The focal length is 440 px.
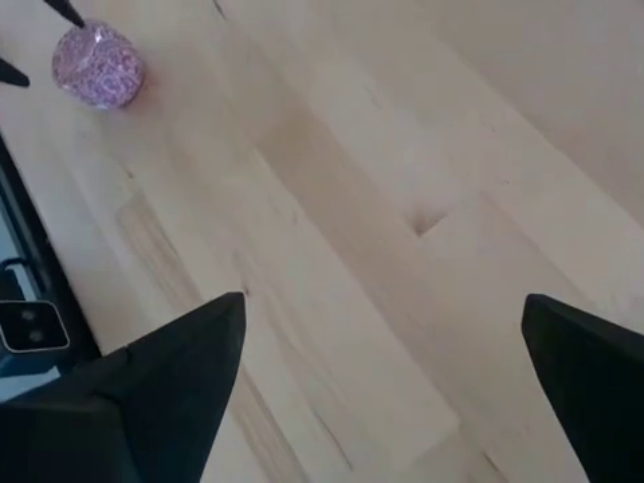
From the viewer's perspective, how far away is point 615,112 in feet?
0.777

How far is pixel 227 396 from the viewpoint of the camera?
0.317ft

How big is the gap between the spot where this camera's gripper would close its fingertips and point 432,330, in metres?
0.154

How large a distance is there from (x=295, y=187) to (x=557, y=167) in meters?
0.164

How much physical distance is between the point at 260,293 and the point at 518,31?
236mm

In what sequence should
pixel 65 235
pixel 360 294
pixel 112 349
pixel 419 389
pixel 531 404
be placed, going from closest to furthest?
pixel 531 404, pixel 419 389, pixel 360 294, pixel 112 349, pixel 65 235

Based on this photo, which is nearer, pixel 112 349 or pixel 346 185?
pixel 346 185

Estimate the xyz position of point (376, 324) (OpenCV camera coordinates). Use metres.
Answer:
(0.033, 0.050, 0.264)

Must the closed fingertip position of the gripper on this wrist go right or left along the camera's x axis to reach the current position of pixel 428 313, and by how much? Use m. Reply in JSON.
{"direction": "right", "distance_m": 0.046}

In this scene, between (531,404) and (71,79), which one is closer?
(531,404)

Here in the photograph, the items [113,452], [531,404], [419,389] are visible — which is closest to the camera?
[113,452]

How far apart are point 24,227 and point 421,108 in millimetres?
343

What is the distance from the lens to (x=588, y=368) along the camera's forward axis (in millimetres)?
80

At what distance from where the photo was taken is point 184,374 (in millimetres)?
76

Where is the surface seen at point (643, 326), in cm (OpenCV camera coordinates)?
(16.6, 4.4, 21.4)

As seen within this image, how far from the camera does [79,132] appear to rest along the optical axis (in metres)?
0.387

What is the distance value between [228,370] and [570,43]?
0.902ft

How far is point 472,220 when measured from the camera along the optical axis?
25.4 centimetres

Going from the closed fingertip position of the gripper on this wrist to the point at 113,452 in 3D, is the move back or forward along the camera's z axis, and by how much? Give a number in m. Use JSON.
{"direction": "back", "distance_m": 0.050}

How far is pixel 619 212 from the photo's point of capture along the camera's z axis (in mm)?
227

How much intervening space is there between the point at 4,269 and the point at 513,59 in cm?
40.0

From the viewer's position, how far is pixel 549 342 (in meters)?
0.092

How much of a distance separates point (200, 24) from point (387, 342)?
0.293m

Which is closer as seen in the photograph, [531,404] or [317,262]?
[531,404]

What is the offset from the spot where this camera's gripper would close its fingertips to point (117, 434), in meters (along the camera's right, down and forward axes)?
(-0.044, 0.007, -0.049)

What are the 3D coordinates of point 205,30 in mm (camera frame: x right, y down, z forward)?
(-93, -171, 358)

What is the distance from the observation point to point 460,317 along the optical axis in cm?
24.7
